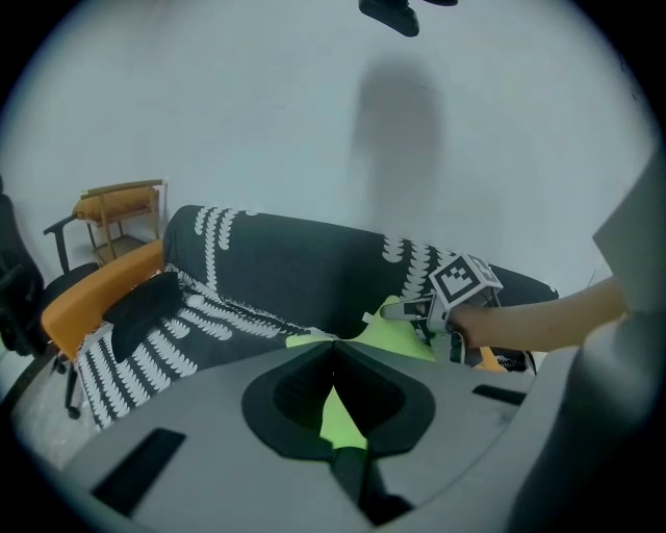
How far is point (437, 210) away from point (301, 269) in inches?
14.08

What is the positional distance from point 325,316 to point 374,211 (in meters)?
0.294

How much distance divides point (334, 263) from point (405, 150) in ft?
0.997

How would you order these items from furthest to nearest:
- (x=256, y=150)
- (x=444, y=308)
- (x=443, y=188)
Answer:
(x=256, y=150), (x=443, y=188), (x=444, y=308)

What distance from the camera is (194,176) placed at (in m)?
0.434

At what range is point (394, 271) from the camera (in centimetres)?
34.0

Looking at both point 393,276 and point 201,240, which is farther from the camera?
point 201,240

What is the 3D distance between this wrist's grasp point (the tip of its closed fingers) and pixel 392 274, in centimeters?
26.7

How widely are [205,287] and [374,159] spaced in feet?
2.160

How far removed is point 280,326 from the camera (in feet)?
1.403

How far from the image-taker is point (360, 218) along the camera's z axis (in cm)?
37.5

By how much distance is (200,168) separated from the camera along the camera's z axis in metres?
0.413

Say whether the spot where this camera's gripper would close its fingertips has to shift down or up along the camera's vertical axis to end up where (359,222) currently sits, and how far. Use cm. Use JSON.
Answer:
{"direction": "up", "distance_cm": 15.4}

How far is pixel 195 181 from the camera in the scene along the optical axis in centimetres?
44.2

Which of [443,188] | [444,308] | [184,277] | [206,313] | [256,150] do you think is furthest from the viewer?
[184,277]

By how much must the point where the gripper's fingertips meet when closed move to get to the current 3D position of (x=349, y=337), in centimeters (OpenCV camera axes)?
(4.1, 15.0, 29.3)

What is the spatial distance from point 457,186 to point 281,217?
17.41 inches

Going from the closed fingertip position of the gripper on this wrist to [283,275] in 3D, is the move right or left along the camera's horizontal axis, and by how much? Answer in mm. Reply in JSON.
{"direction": "left", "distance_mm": 131}

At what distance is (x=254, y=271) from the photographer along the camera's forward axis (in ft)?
1.365

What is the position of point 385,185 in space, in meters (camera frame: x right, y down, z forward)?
(0.124, -0.176, 0.330)

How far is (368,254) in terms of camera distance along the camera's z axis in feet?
1.141

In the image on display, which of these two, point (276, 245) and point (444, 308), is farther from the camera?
point (276, 245)

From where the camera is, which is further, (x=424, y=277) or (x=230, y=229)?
(x=230, y=229)

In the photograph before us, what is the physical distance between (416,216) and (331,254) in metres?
0.223

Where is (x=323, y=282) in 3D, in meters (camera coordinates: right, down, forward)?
(-0.020, 0.048, 0.380)

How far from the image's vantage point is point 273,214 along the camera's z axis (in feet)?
1.356

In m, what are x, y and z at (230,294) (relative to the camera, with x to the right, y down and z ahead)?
(-0.328, 0.102, 0.459)
